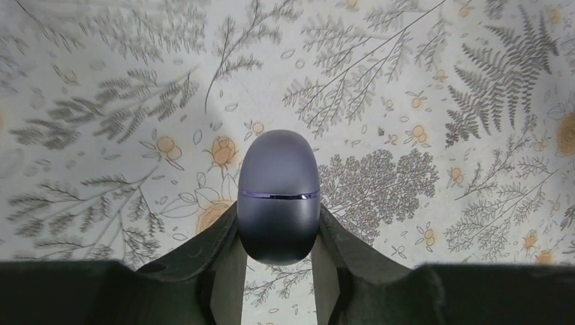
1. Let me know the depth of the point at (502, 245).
329 mm
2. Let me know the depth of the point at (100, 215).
206 mm
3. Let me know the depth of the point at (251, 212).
97 mm
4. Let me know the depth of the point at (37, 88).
186 mm
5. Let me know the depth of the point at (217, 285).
72 mm
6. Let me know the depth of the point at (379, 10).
249 mm
